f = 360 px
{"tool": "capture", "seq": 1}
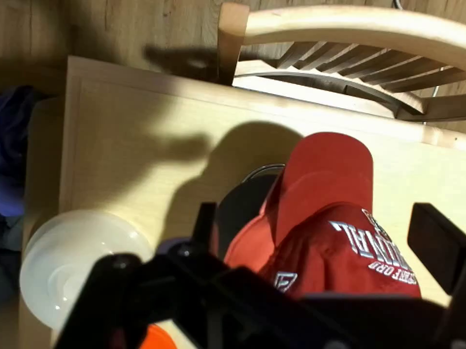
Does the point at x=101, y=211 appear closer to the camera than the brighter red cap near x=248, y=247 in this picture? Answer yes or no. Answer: no
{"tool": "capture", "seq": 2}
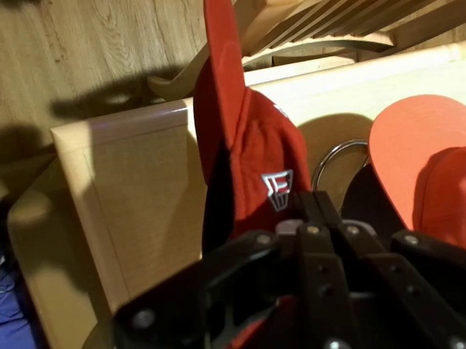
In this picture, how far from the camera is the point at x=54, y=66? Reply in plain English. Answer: The camera is separated from the point at x=54, y=66 by 106.9cm.
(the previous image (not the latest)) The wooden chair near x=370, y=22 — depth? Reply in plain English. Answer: The distance between the lens and the wooden chair near x=370, y=22 is 39.0cm.
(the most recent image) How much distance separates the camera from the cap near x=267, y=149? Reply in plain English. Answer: The cap near x=267, y=149 appears at a camera distance of 17.9cm.
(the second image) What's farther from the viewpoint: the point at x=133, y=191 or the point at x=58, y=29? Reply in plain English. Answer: Looking at the point at x=133, y=191 and the point at x=58, y=29, the one further back is the point at x=58, y=29.
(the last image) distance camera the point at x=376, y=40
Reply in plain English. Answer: The z-distance from the camera to the point at x=376, y=40 is 72.1cm.
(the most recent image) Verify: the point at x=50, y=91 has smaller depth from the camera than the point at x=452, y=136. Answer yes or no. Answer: no
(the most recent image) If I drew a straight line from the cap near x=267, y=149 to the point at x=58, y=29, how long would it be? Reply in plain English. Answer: A string stretched from the cap near x=267, y=149 to the point at x=58, y=29 would measure 110.0cm.
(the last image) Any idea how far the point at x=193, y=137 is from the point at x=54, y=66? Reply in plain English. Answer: The direct distance between the point at x=193, y=137 and the point at x=54, y=66 works out to 87.1cm.
